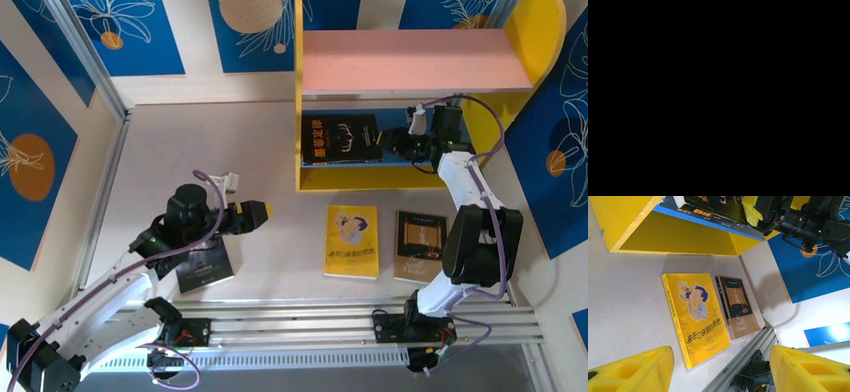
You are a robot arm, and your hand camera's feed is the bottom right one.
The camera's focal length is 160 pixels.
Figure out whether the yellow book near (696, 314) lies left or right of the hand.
Left.
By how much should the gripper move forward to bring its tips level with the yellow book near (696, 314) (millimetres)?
255 millimeters.
